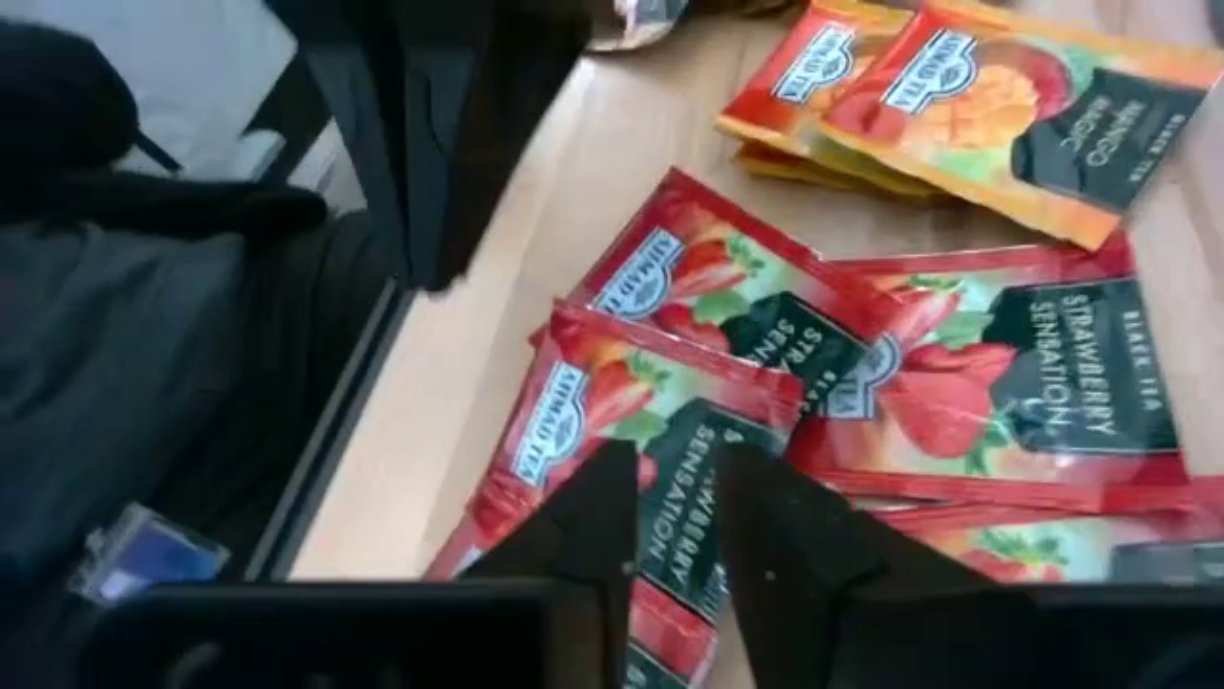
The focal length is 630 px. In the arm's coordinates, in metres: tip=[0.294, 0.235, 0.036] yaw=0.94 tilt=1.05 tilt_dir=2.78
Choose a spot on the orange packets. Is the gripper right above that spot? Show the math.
Orange packets: at (966, 106)
Where the gripper would land: (743, 532)
Gap right in the image ≈ 0.076 m
Gap up in the image ≈ 0.103 m
Image right, in the arm's axes = (cos(yaw), sin(yaw)) = (cos(0.94), sin(0.94)) = (0.590, 0.808)
Image up, in the arm's axes = (-sin(yaw), cos(yaw)) = (-0.808, 0.590)
Move = gap right × image right + gap up × image up = 0.076 × (0.590, 0.808) + 0.103 × (-0.808, 0.590) = (-0.038, 0.122) m
Goal = tip + move = (0.294, 0.235) + (-0.038, 0.122) = (0.256, 0.357) m
Distance to move = √((-0.038)² + 0.122²) = 0.128 m
Lined up (within 0.02 m)? 0.128 ≥ 0.02, so no
